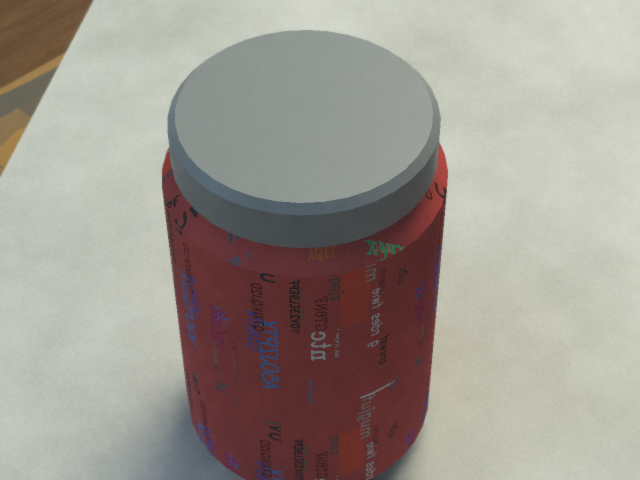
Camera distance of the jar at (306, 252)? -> 331 mm.
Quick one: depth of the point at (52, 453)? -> 416 mm.
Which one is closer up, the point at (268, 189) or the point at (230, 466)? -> The point at (268, 189).
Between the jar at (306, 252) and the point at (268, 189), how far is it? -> 19 mm.
